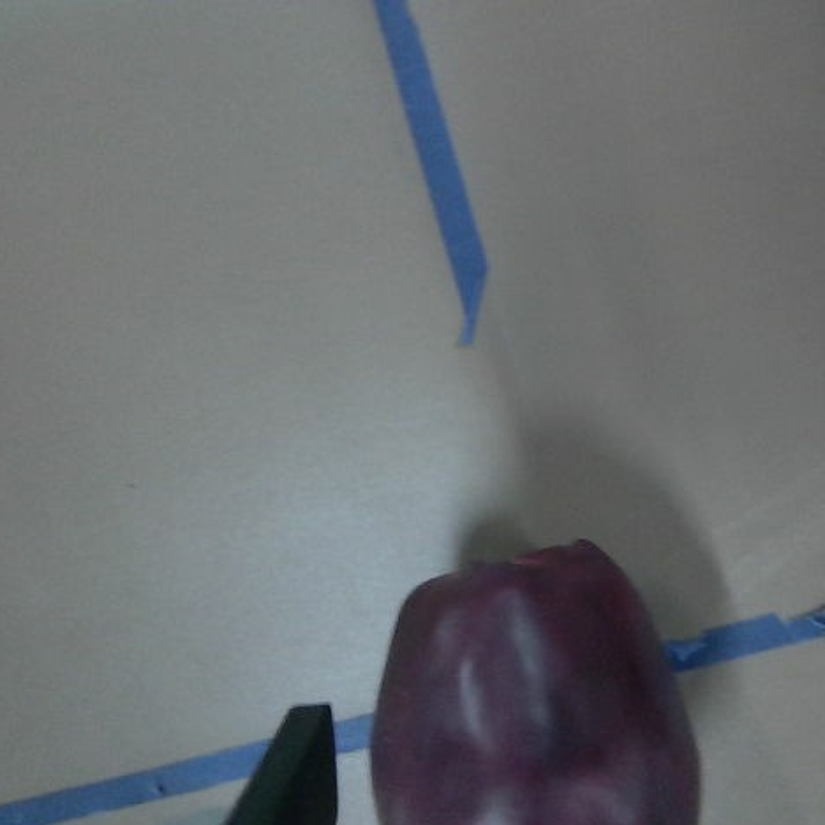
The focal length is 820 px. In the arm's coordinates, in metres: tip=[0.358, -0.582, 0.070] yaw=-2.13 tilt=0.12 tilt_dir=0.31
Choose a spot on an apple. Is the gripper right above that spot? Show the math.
Apple: pixel (533, 704)
Going straight down, the gripper lands at: (579, 696)
Gap right in the picture ≈ -0.010 m
Gap up in the picture ≈ -0.001 m
Picture right, in the arm's axes = (cos(yaw), sin(yaw)) = (cos(-2.13), sin(-2.13)) = (-0.531, -0.848)
Picture up, in the arm's axes = (-sin(yaw), cos(yaw)) = (0.848, -0.531)
Move = gap right × picture right + gap up × picture up = -0.010 × (-0.531, -0.848) + (-0.001) × (0.848, -0.531) = (0.004, 0.009) m
New position = tip + move = (0.358, -0.582) + (0.004, 0.009) = (0.362, -0.573) m
Distance to move = √(0.004² + 0.009²) = 0.010 m
Lined up (within 0.02 m)? 0.010 < 0.02, so yes
